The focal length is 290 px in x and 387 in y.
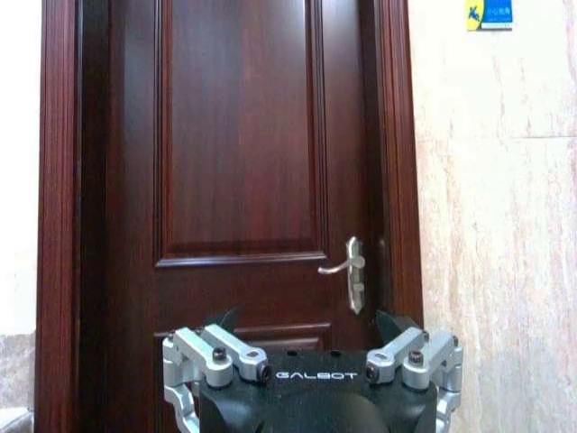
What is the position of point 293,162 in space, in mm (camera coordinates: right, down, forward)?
(-4, -106, 777)

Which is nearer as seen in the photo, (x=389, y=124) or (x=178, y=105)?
(x=389, y=124)

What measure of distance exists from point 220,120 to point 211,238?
0.233m

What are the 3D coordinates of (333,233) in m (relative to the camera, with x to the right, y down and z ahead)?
(0.100, 0.033, 0.770)

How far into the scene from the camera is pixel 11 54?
65.4cm

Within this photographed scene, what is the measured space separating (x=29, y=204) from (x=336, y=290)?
71.6 centimetres

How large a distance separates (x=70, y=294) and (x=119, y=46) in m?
0.480

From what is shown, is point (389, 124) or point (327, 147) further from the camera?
point (327, 147)

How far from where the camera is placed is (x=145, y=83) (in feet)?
2.509

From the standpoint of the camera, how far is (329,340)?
0.749 meters

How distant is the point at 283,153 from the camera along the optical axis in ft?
2.551

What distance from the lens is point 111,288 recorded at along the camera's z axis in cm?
72.5

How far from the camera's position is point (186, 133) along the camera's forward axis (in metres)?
0.765

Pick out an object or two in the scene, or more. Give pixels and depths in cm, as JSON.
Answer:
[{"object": "dark wooden door", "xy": [242, 162], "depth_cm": 77.0}]

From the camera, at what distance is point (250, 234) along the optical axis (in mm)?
759

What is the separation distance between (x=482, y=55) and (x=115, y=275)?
0.997 m

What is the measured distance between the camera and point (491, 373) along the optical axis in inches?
26.43
